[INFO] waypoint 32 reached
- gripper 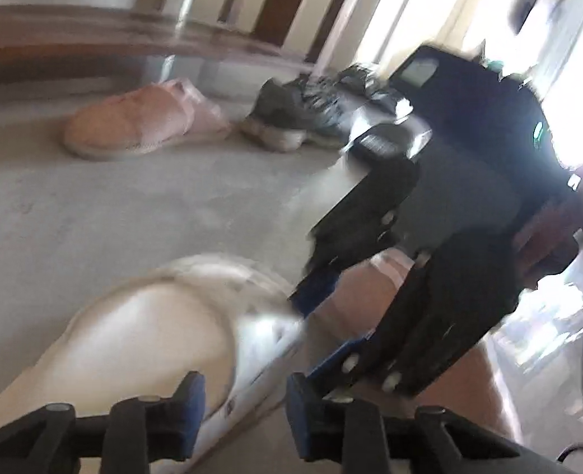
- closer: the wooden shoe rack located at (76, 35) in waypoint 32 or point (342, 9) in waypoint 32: wooden shoe rack located at (76, 35) in waypoint 32
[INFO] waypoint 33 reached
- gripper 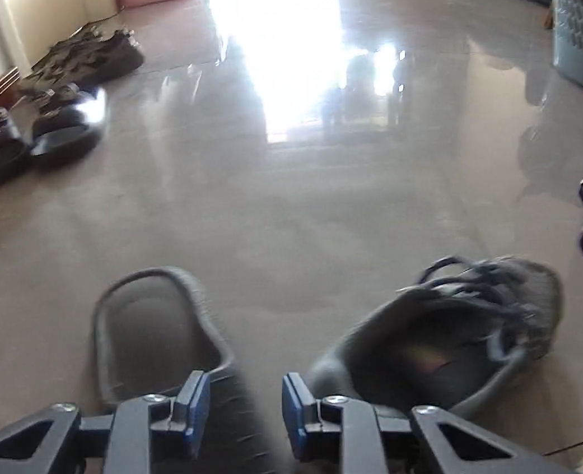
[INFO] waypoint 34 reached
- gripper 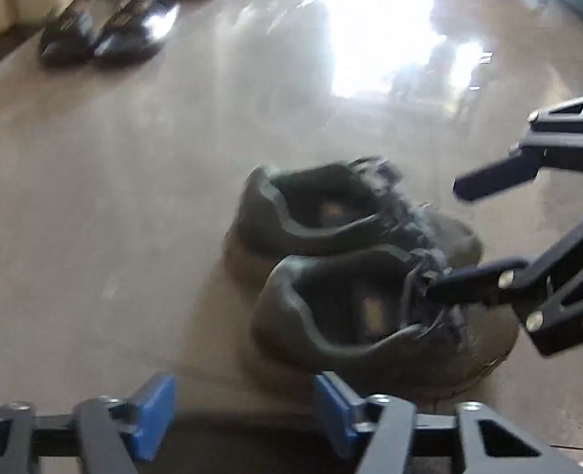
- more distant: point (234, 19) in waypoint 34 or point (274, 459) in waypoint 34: point (234, 19) in waypoint 34
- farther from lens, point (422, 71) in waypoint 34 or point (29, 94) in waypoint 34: point (422, 71) in waypoint 34
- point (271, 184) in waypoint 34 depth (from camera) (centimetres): 32
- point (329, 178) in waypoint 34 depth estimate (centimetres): 33
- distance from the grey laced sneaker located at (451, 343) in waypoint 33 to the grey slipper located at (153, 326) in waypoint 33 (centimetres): 20
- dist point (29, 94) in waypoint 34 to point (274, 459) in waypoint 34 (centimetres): 62
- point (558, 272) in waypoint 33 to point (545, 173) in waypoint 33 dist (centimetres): 15
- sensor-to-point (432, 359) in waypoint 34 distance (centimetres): 24
